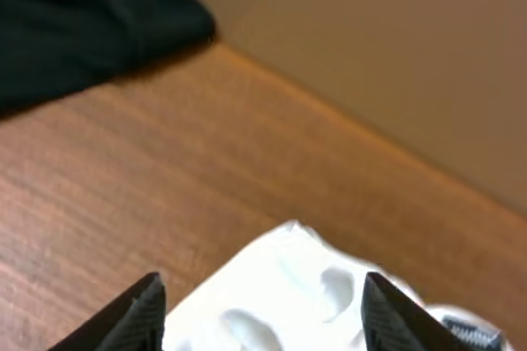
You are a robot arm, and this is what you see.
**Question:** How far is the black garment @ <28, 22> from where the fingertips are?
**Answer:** 19.5 cm away.

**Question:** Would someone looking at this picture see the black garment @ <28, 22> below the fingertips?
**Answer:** No.

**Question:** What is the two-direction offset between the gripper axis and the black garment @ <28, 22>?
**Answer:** The gripper should go 12.7 cm left and 5.1 cm up.

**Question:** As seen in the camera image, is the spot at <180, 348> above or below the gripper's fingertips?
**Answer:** In the camera image, the spot at <180, 348> is below the gripper's fingertips.

